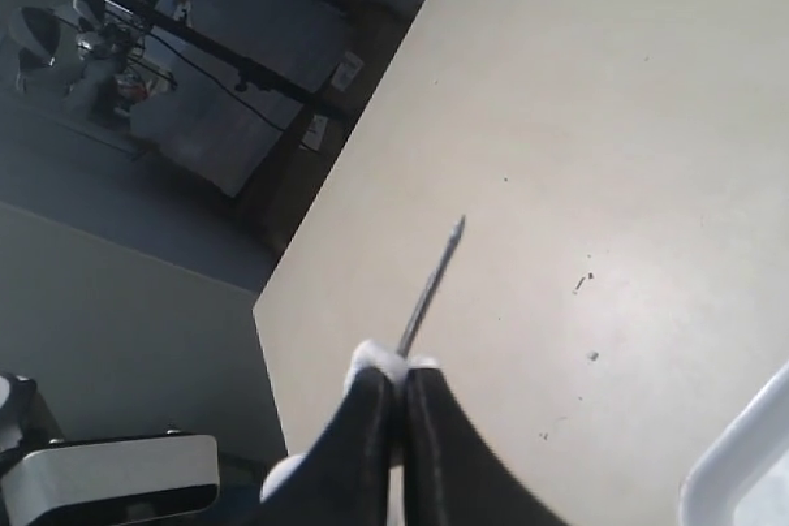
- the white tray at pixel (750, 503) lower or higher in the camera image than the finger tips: lower
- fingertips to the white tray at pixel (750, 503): 20.4 cm
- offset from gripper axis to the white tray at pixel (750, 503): 13.8 cm to the right; 11.3 cm down
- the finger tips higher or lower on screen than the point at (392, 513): higher
